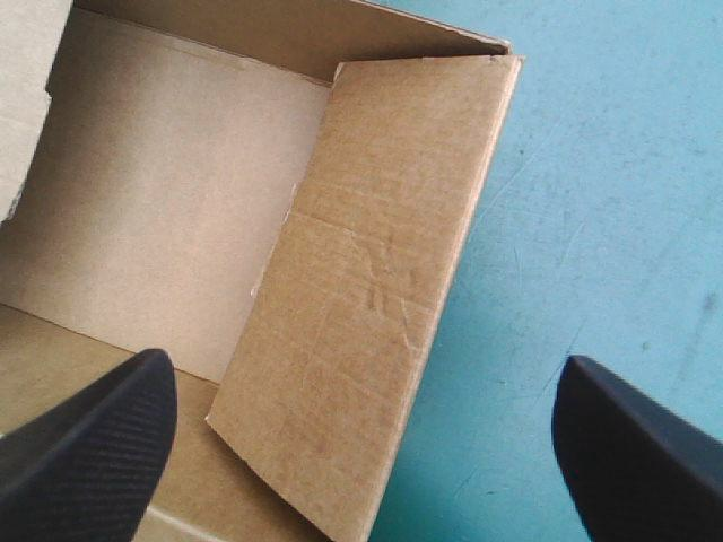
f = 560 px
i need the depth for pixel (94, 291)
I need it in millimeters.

316 millimeters.

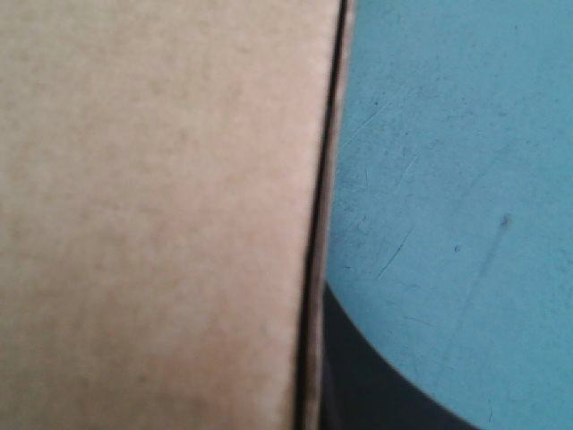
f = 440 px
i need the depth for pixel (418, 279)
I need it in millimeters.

292 millimeters.

